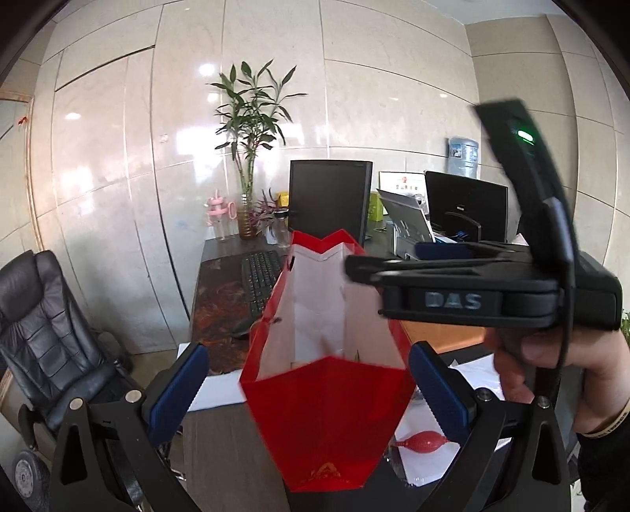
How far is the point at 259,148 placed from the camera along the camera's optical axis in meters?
1.189

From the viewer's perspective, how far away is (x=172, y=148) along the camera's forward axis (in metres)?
1.020

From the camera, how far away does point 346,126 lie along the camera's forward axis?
4.220 ft

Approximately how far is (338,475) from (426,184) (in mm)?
1241

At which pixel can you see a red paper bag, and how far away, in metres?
[327, 414], 0.143 metres

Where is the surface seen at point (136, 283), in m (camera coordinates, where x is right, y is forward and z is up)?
(-1.109, 1.248, -0.063)

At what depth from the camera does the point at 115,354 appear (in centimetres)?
61.6

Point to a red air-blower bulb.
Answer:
(423, 440)

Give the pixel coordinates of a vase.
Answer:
(247, 220)

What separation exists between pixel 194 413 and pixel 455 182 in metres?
1.210

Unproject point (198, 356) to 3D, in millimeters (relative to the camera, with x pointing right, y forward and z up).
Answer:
(-51, 97, -38)

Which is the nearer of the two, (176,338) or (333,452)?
(333,452)

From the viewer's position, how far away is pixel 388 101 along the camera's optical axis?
1.278m

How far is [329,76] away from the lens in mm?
1099

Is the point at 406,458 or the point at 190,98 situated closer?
the point at 406,458

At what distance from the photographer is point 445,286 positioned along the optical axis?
0.088 metres

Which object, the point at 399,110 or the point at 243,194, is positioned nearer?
the point at 243,194

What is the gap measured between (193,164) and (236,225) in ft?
1.413

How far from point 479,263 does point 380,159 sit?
160.3cm

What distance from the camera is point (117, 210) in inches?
40.70

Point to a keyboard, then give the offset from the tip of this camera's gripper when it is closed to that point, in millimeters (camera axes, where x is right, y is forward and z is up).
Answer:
(260, 280), offset (-165, 657, 12)
